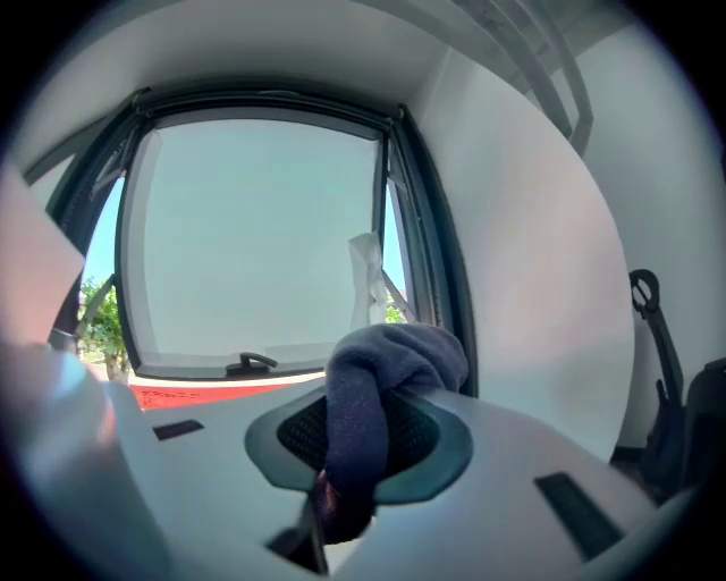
<question>distance camera pixel column 284, row 316
Give it in centimeters. Roughly is fine.</question>
<answer>46cm.</answer>
<question>i need the depth for pixel column 267, row 336
Give it in centimeters. Roughly is fine.</question>
<answer>45cm.</answer>
<question>Pixel column 228, row 340 or pixel column 456, row 299: which one is farther away from the camera?</question>
<answer>Pixel column 228, row 340.</answer>
<question>So how far away from us is pixel column 515, row 240 in this picture, in centimeters? Roughly is fine.</question>
<answer>21cm.</answer>
<question>What's the depth of pixel column 271, row 320 in this frame, in centimeters? Roughly is fine.</question>
<answer>45cm.</answer>
<question>Find the distance between pixel column 227, row 169 and the camera. Give it in centimeters. Roughly is fine.</question>
<answer>33cm.</answer>
<question>How far are pixel column 284, row 316 and pixel column 271, row 320 from each other, in centimeters? Roughly is fine.</question>
<answer>4cm.</answer>
